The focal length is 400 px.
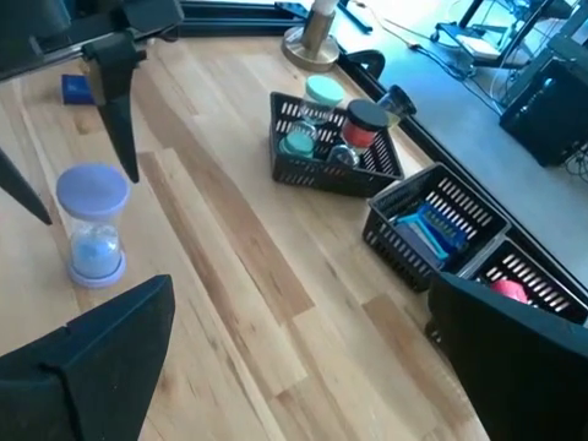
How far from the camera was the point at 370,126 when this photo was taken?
0.41 metres

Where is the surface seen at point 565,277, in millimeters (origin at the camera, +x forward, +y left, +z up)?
(500, -332, -70)

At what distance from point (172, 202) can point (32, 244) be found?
12.8 cm

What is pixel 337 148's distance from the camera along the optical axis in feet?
1.52

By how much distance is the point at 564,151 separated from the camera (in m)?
2.57

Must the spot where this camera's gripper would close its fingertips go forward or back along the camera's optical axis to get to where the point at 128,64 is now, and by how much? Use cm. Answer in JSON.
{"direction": "forward", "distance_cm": 10.6}

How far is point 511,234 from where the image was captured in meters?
0.53

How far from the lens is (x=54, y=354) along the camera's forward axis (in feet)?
0.20

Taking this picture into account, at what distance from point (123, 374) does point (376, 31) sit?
345.1 centimetres

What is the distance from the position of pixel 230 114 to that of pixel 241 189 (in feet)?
0.43

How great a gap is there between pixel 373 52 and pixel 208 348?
57.2 cm

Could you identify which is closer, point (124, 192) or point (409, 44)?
point (124, 192)

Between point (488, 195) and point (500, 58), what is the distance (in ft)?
10.71

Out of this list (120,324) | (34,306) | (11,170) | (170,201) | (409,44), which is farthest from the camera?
(409,44)

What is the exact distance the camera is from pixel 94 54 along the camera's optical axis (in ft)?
0.68

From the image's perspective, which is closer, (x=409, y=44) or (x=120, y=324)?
(x=120, y=324)

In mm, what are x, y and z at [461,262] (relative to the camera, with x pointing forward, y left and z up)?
(427, -176, -45)

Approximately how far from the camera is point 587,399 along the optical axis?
6.3cm

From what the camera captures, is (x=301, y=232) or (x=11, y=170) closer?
(x=11, y=170)

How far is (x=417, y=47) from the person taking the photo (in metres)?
3.12

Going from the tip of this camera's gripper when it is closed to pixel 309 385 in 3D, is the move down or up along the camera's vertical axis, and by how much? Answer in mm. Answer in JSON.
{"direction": "down", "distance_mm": 117}

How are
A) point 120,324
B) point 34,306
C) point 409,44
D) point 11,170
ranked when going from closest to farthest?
point 120,324
point 11,170
point 34,306
point 409,44

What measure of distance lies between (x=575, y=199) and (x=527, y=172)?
0.33m

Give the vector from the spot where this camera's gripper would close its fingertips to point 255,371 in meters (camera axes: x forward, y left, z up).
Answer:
(0.208, 0.036, -0.104)

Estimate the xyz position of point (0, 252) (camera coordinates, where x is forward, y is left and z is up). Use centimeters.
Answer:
(30.3, 23.6, -2.6)

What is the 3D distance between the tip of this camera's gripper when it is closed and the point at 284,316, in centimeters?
25.7

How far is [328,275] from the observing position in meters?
0.40
